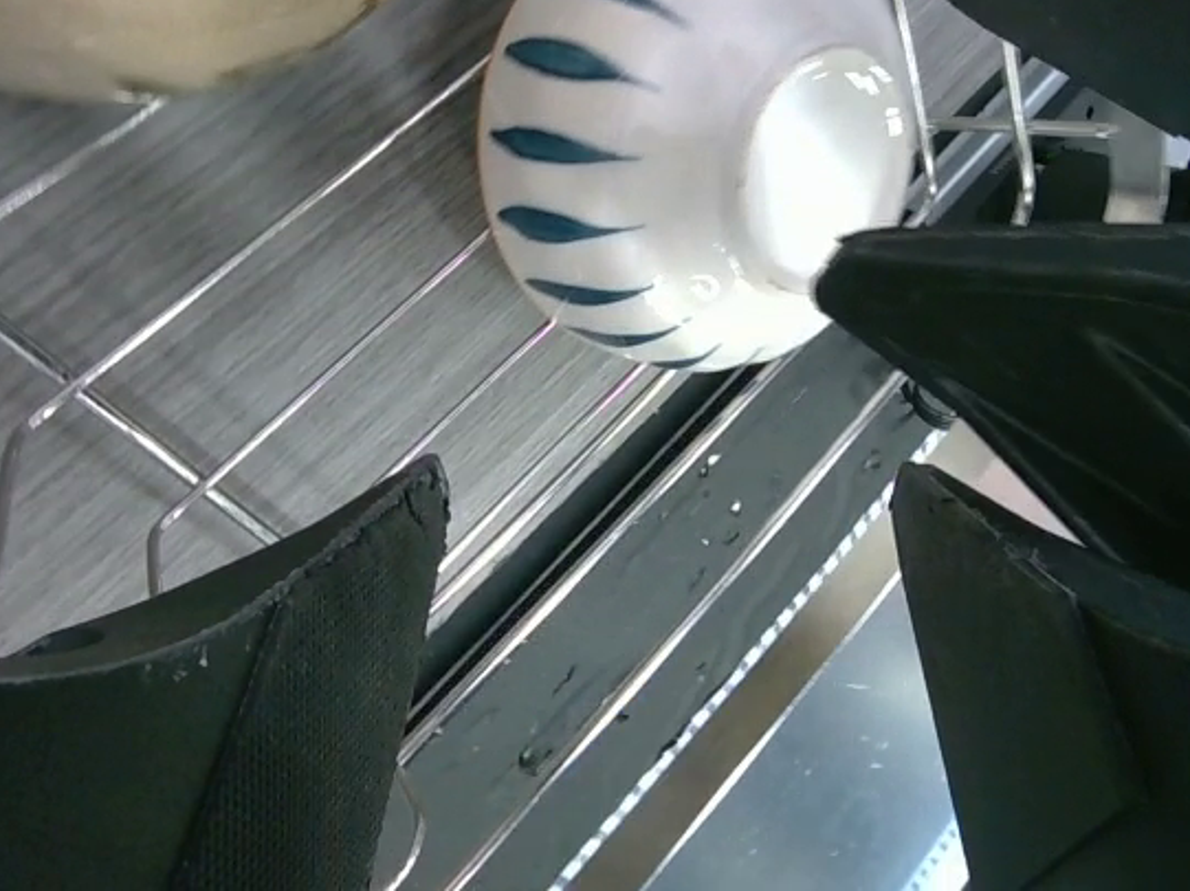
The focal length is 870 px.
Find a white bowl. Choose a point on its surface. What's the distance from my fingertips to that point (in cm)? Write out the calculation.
Where the fingertips would meet: at (677, 473), depth ~ 14.9 cm
White bowl: at (698, 119), depth ~ 16.9 cm
Ahead = object depth - fingertip depth = 16.9 - 14.9 = 2.0 cm
Right of the fingertips ~ 0.4 cm
Down from the fingertips ~ -6.7 cm
Straight-line distance = sqrt(ahead**2 + right**2 + down**2) = sqrt(2.0**2 + 0.4**2 + (-6.7)**2) = 7.0 cm
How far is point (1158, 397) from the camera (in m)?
0.107
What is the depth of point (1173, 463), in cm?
11.2
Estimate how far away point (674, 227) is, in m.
0.177
